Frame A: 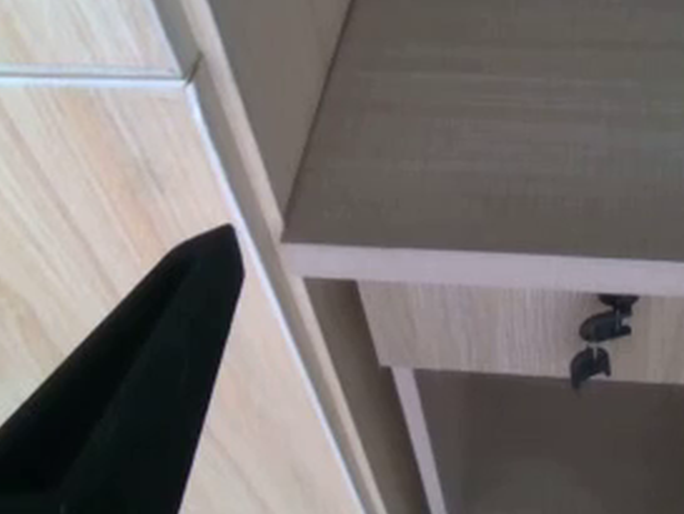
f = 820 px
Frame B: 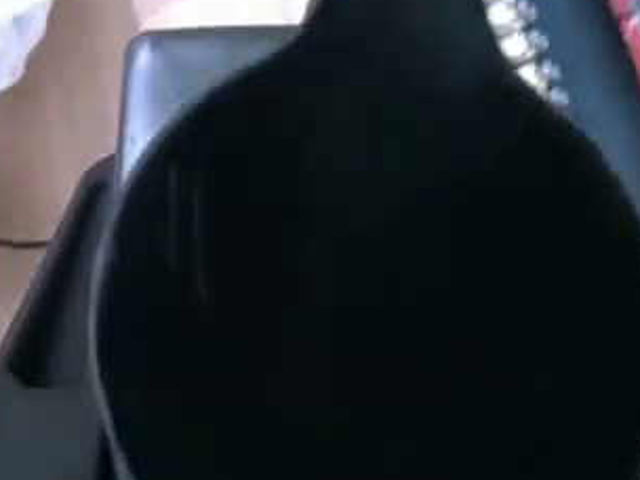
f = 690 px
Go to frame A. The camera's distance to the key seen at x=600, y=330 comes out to 44 cm.
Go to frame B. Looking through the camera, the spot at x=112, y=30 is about 58 cm away.
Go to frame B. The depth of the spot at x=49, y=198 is 47 cm.
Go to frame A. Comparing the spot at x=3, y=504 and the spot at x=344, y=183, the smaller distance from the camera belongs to the spot at x=3, y=504.
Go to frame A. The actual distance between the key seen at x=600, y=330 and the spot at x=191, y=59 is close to 25 cm.
